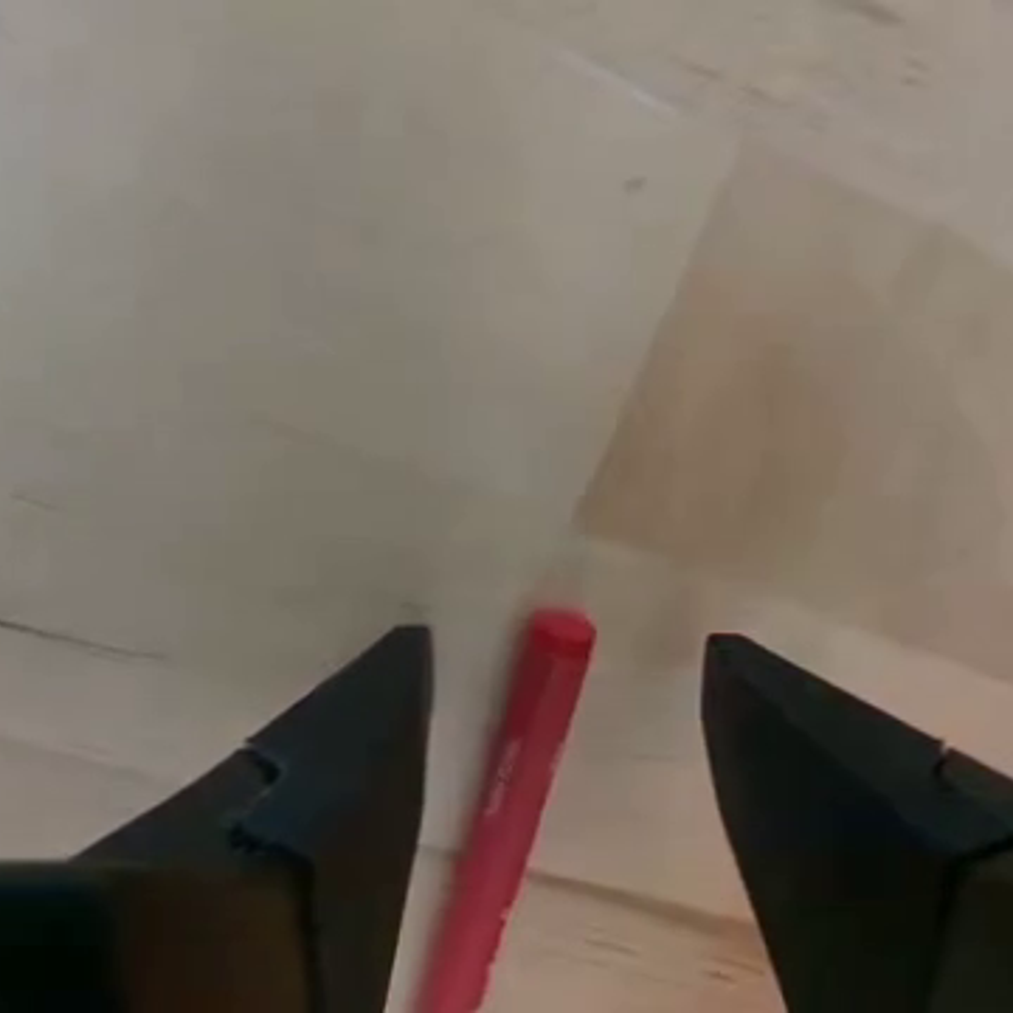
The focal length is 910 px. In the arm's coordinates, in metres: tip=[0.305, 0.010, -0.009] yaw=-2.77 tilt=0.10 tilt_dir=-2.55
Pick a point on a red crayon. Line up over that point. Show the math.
Red crayon: at (561, 631)
Going straight down, the gripper lands at: (578, 669)
Error right in the image ≈ -0.002 m
Error up in the image ≈ 0.006 m
Image right, in the arm's axes = (cos(yaw), sin(yaw)) = (cos(-2.77), sin(-2.77)) = (-0.932, -0.363)
Image up, in the arm's axes = (-sin(yaw), cos(yaw)) = (0.363, -0.932)
Move = error right * image right + error up * image up = -0.002 * (-0.932, -0.363) + 0.006 * (0.363, -0.932) = (0.004, -0.005) m
Goal = tip + move = (0.305, 0.010) + (0.004, -0.005) = (0.309, 0.005) m
Distance to move = sqrt(0.004^2 + (-0.005)^2) = 0.006 m
Lined up already (within 0.02 m)? 0.006 < 0.02, so yes
